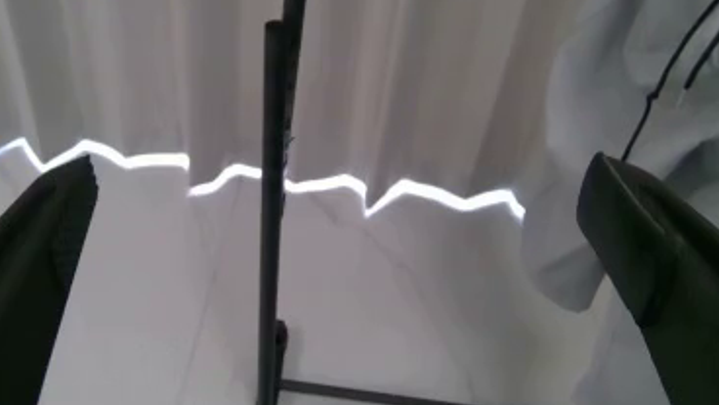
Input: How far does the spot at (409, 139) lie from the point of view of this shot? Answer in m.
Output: 1.503 m.
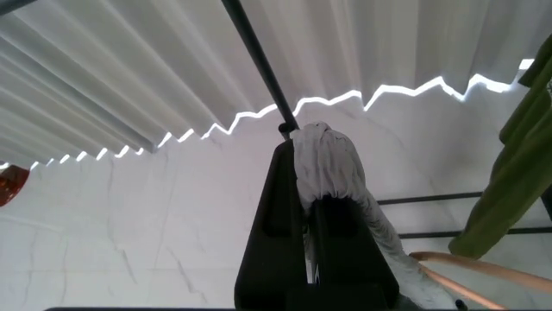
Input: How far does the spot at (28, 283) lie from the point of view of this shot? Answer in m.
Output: 1.646 m.
